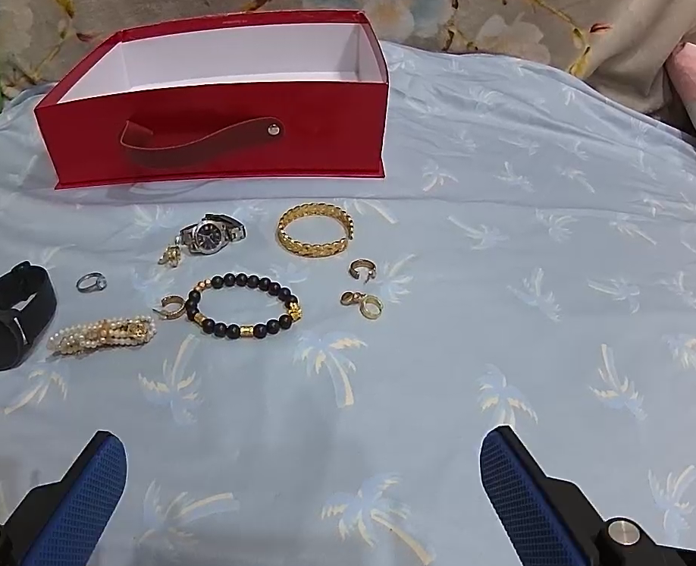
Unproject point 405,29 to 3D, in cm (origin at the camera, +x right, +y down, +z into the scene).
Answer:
(9.3, -38.3, 63.8)

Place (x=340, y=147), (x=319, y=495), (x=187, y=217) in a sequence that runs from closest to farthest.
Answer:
1. (x=319, y=495)
2. (x=187, y=217)
3. (x=340, y=147)

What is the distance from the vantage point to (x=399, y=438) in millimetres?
227

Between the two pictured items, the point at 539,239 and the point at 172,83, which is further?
the point at 172,83

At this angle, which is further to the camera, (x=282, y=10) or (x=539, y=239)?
(x=282, y=10)

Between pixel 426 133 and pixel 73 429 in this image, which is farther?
pixel 426 133

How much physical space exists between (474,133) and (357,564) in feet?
1.58

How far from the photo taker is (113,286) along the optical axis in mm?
297

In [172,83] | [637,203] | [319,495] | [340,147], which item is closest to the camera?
[319,495]

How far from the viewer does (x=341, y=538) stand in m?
0.19

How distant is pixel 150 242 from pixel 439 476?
263 millimetres

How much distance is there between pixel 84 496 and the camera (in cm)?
8.0

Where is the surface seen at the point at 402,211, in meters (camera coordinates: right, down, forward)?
(0.045, -0.059, 0.383)

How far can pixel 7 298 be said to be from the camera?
0.27 m

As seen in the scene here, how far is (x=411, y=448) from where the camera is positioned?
223 millimetres

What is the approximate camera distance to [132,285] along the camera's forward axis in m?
0.30

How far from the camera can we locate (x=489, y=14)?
61.1 centimetres

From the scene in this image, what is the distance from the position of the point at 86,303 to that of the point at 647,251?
46.9cm

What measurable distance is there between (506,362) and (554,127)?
0.42m

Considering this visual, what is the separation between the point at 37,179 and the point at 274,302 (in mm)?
336

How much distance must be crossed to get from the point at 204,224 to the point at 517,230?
0.824 feet

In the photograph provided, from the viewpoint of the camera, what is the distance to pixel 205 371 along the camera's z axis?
250mm

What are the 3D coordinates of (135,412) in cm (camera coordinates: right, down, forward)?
(-11.2, 6.8, 22.5)
